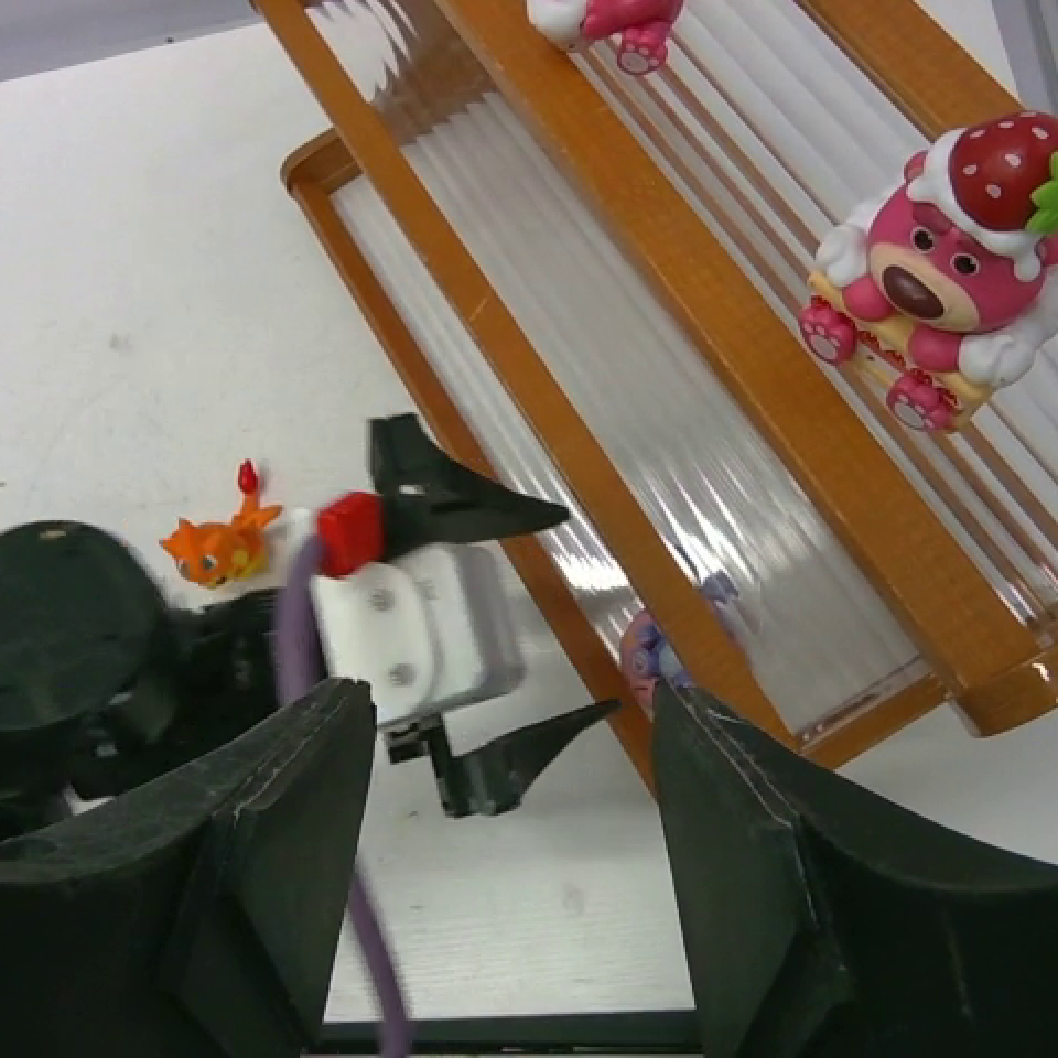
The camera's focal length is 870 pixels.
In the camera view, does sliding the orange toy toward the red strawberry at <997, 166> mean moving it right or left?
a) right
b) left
a
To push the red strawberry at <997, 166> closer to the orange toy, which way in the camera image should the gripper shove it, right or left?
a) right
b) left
b
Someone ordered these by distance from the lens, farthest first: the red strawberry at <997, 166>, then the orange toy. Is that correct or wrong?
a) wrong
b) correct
a
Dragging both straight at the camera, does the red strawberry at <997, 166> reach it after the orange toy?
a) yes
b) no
b
